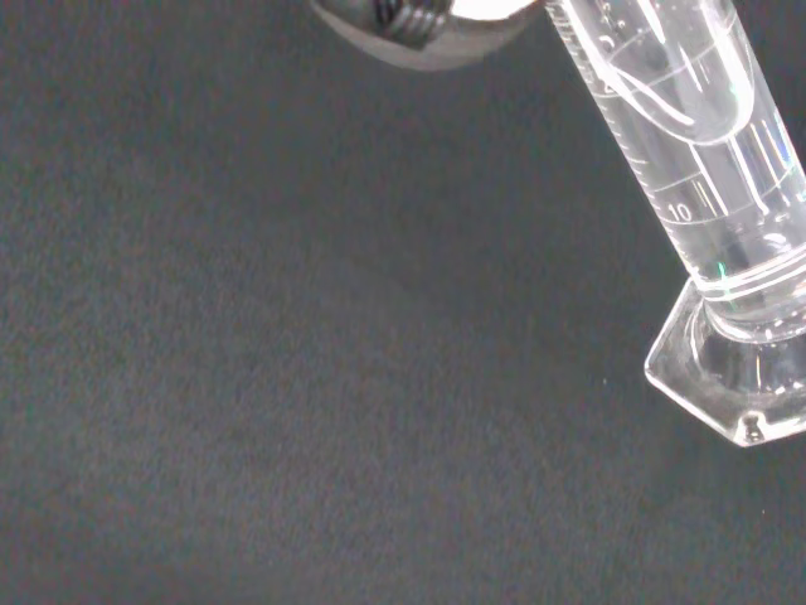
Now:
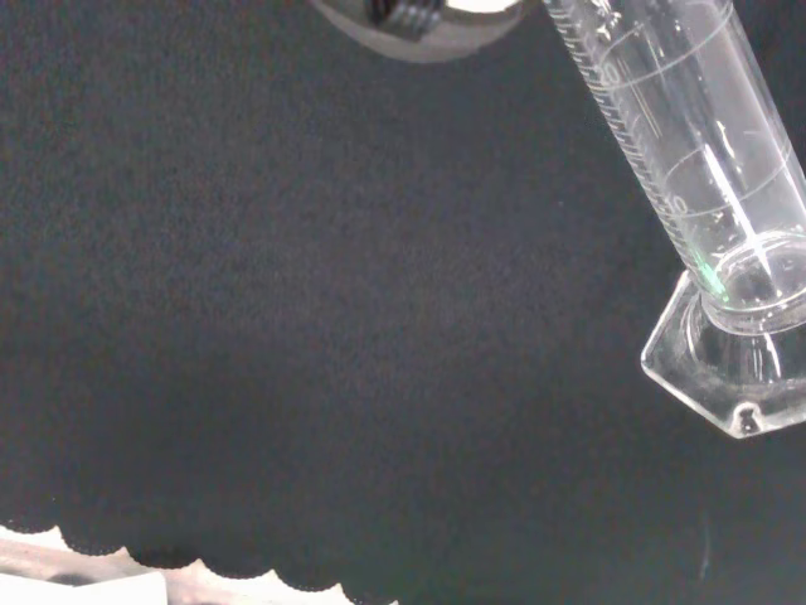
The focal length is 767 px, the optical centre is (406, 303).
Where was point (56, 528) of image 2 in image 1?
out of view
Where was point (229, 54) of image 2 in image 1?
[248, 208]
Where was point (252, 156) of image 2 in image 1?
[262, 314]
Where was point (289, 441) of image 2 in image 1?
out of view
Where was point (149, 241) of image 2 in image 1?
[143, 402]
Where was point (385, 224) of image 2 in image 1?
[403, 396]
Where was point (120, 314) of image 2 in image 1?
[101, 485]
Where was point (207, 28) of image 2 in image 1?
[227, 182]
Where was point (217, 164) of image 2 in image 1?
[224, 320]
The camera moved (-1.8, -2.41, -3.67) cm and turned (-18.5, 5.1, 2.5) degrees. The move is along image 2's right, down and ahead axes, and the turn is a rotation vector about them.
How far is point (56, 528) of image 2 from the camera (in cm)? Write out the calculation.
Same point in image 1: out of view, so can't triangulate
Depth: about 36.0 cm
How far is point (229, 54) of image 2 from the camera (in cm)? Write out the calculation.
Same point in image 1: (248, 208)
Lens distortion: small
With the camera's turn undone = (248, 208) rotated by (18.5, -5.1, -2.5) degrees = (145, -60)
Parallax in y = -60 - 54 = -114 px
Pixels from centre = -60 - 303 = -363 px
Depth = (focal length * move down - pixels from centre * move ahead) / parallax = (767 * (-2.41) - (-363) * (-3.67)) / (-114) = (-1848.47 - 1332.21) / (-114) = -3180.68 / (-114) = 27.9 cm
